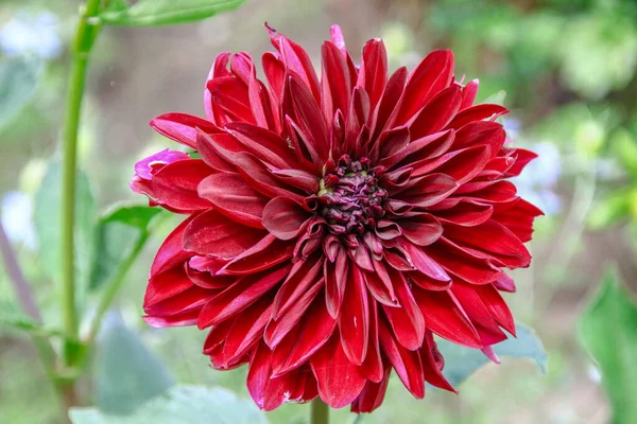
Is the layered petal rosette located at <336, 223> more than 20 centimetres wide, edge to edge? Answer: No.
Which has the lower depth value, the dark crimson petal located at <355, 317> or the green stem located at <115, 287>? Answer: dark crimson petal
Determine the physical width of the dark crimson petal located at <355, 317>. (in cm) Just the number. Answer: 0.8
If I'm looking through this camera, how far away is the flower center located at <351, 197>, in cm? Just the number. Answer: 27.6
